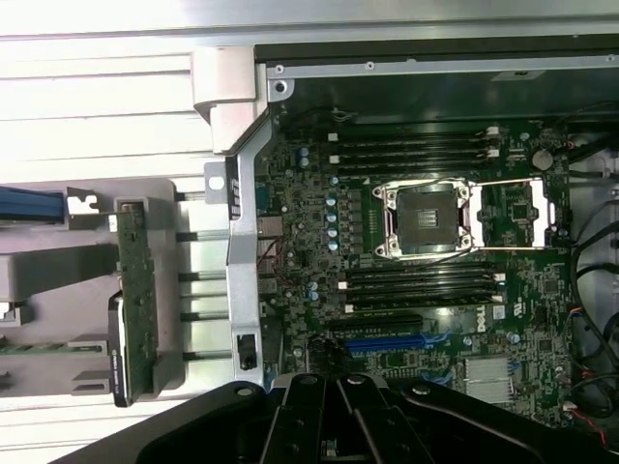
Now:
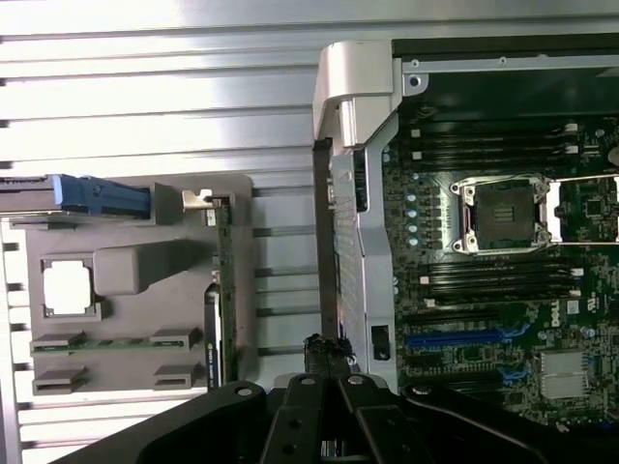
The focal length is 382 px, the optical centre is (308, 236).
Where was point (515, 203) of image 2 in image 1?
[438, 207]
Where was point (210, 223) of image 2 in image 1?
[112, 229]
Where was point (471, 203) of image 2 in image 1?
[393, 207]
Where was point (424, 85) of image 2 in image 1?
[289, 91]
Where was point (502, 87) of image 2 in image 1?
[391, 91]
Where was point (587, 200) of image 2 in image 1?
[513, 204]
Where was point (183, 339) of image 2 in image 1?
[101, 344]
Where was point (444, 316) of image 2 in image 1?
[366, 322]
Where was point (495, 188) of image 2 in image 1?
[418, 192]
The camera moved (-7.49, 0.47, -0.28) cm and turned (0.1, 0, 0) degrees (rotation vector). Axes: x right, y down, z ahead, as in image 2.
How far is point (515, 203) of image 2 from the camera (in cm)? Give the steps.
Match in image 1: (438, 207)
Lens distortion: small
With the camera's turn undone = (438, 207) rotated by (-0.1, 0, 0) degrees = (438, 208)
Disparity in x = 438 - 515 = -77 px
Pixels from centre = 438 - 308 = 130 px
Depth = (focal length * move right - pixels from centre * move ahead) / disparity = (382 * (-7.49) - 130 * (-0.28)) / (-77) = (-2861.18 - (-36.4)) / (-77) = -2824.78 / (-77) = 36.7 cm
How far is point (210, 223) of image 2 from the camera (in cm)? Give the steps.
Match in image 1: (112, 229)
Lens distortion: small
With the camera's turn undone = (112, 229) rotated by (-0.1, 0, 0) degrees = (112, 230)
Disparity in x = 112 - 210 = -98 px
Pixels from centre = 112 - 308 = -196 px
Depth = (focal length * move right - pixels from centre * move ahead) / disparity = (382 * (-7.49) - (-196) * (-0.28)) / (-98) = (-2861.18 - 54.88) / (-98) = -2916.06 / (-98) = 29.8 cm
